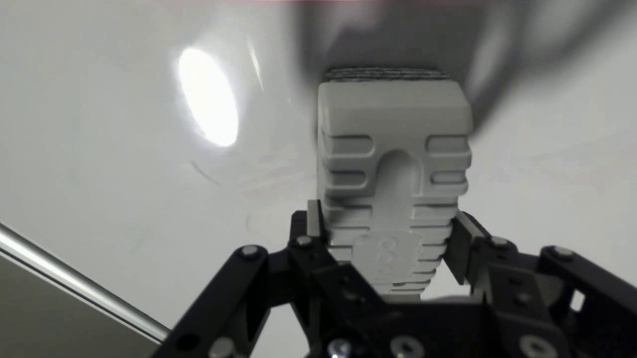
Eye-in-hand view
### What distance is pixel [330, 55] from the camera at?
[A] 4.0 inches [B] 8.5 inches [C] 5.9 inches
C

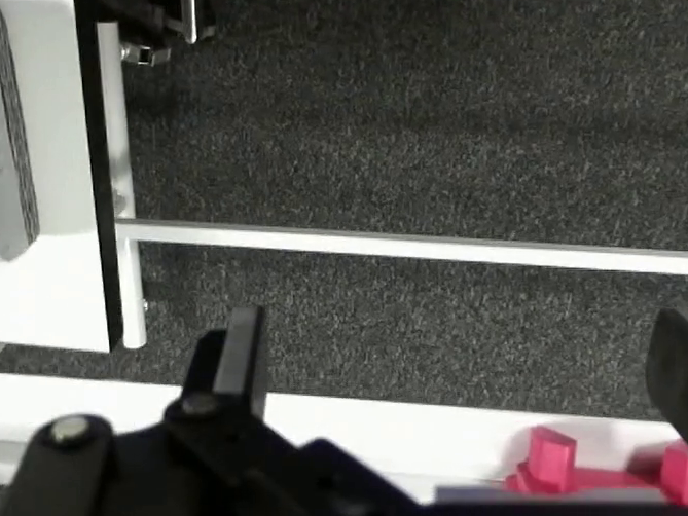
### What distance is pixel [71, 287] from the camera at?
[A] 17.3 inches [B] 35.1 inches
A

